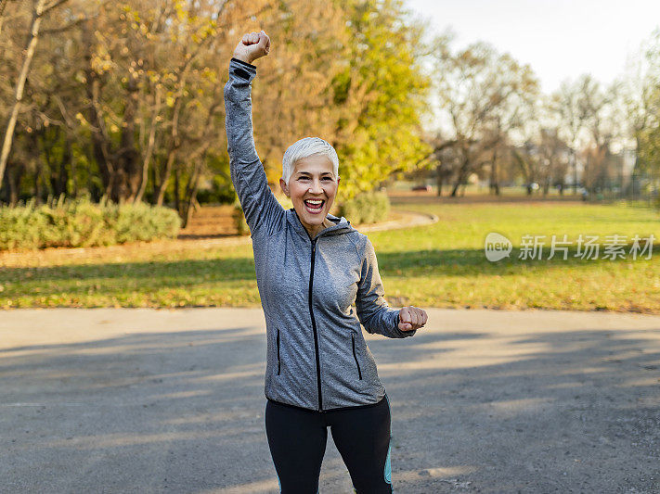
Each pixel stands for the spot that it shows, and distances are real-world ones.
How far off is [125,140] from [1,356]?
50.5 feet

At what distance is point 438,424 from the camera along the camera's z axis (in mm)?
4527

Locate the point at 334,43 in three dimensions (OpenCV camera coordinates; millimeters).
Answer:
(172, -7687, 22350)

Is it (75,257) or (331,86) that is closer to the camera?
(75,257)

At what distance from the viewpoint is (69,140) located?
91.0ft

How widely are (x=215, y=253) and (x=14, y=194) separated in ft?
63.1

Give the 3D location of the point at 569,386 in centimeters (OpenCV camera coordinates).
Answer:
(213, 125, 533)

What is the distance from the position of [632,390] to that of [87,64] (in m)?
19.4

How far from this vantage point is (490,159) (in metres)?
70.7

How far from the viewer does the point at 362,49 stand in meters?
24.8

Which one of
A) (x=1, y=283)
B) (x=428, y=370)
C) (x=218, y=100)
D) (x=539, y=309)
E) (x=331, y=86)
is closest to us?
(x=428, y=370)

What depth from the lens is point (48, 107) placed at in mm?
24944

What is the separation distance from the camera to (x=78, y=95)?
79.1 feet

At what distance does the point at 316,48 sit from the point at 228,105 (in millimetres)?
20406

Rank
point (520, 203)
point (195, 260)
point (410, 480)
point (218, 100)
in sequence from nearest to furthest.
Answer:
1. point (410, 480)
2. point (195, 260)
3. point (218, 100)
4. point (520, 203)

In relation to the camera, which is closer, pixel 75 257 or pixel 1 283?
pixel 1 283

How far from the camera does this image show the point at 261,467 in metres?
3.81

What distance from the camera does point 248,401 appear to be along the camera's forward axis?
4.98 meters

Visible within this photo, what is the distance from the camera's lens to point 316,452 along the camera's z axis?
2175 millimetres

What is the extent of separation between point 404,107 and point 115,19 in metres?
12.7

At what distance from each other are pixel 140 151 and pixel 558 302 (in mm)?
19715

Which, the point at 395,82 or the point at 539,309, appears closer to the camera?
the point at 539,309

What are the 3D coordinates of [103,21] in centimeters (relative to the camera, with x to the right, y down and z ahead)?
(-659, -656, 1715)
